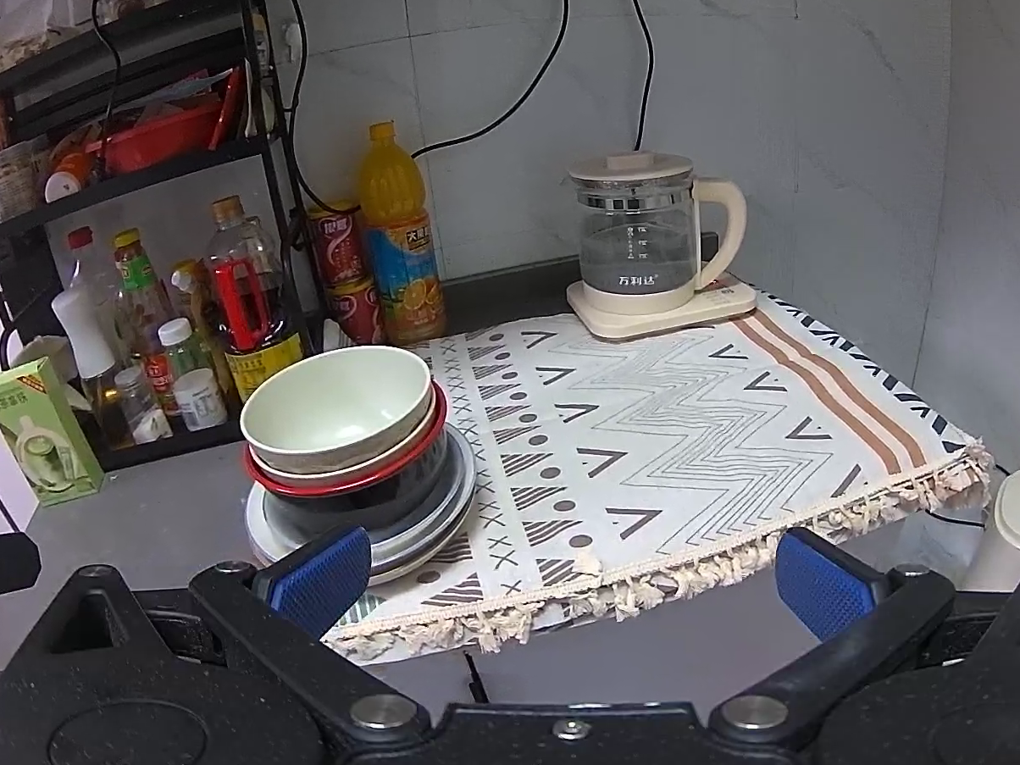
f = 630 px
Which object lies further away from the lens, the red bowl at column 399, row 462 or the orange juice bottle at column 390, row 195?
The orange juice bottle
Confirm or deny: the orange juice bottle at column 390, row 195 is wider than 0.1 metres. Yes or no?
No
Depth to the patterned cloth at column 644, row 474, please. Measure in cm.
53.9 centimetres
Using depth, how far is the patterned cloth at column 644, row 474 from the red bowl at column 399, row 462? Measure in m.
0.220 metres
